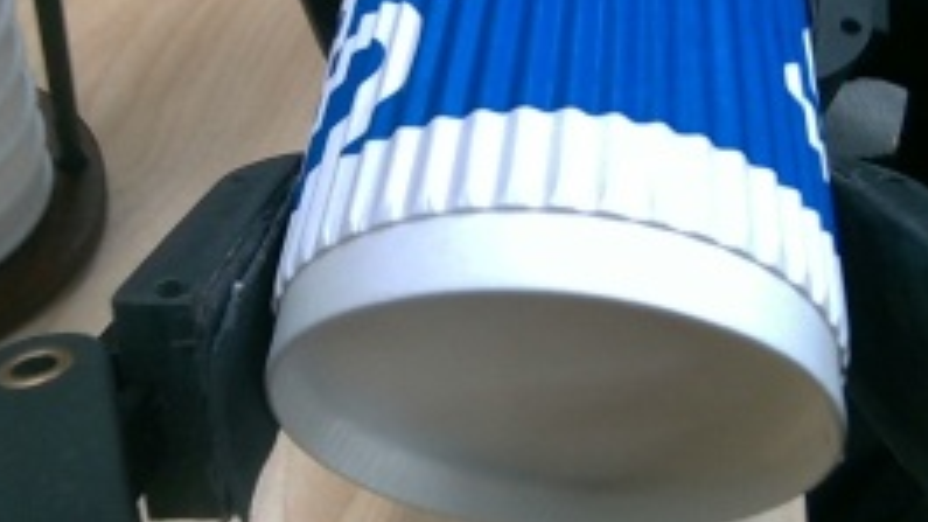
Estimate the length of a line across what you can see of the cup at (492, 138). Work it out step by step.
True size ≈ 4.9 cm
Edges: (313, 138), (817, 138)
Size in the image = 817 - 313 = 504 px
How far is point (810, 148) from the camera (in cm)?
7.3
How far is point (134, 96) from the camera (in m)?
0.27
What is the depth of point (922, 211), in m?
0.08
